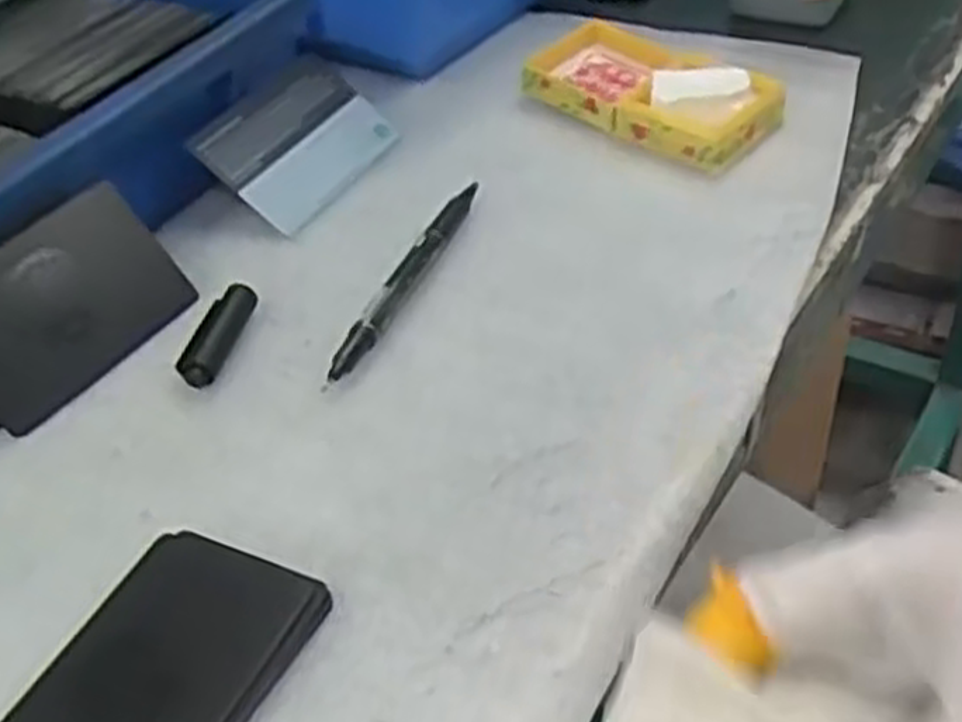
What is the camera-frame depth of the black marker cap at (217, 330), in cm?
38.7
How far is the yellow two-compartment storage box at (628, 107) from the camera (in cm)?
48.7
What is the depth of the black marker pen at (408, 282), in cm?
40.8
